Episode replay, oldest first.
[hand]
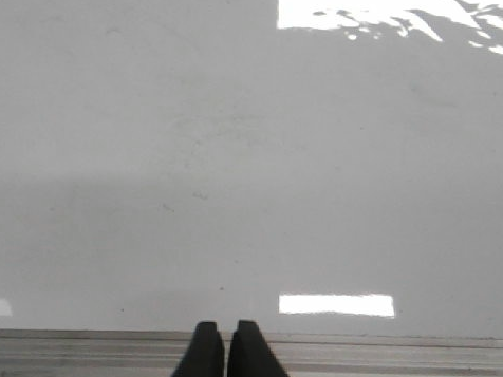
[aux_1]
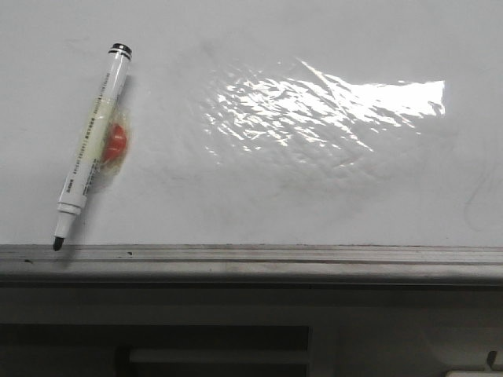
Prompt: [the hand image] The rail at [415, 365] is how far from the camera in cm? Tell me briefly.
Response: 17.2 cm, roughly.

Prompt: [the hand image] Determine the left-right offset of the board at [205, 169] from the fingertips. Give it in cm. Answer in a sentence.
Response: It's 0.6 cm to the left.

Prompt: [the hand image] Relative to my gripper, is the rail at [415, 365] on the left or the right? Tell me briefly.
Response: Right, I think.

